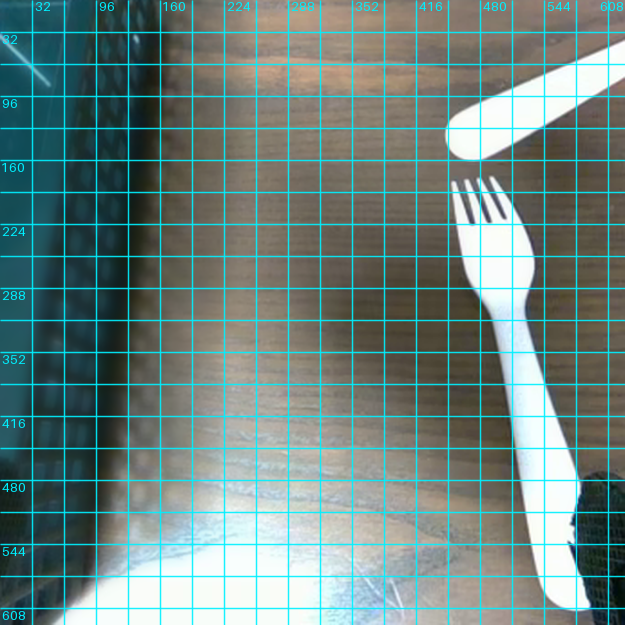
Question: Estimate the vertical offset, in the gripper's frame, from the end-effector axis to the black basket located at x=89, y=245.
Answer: 0.3 cm up in the wrist view.

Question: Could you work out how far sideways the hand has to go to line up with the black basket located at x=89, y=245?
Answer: Should be 7.1 cm left.

